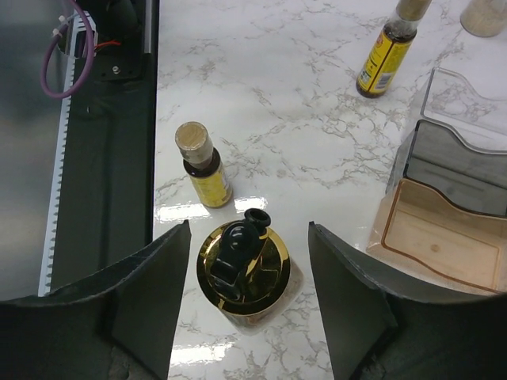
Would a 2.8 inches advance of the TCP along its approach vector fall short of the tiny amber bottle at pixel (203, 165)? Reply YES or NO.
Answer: YES
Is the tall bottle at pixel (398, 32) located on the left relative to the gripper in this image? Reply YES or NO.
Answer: NO
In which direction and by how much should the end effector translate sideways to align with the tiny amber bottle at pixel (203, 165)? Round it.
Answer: Left: 4 centimetres
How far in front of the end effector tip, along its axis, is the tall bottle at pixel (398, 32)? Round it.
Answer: 27 centimetres
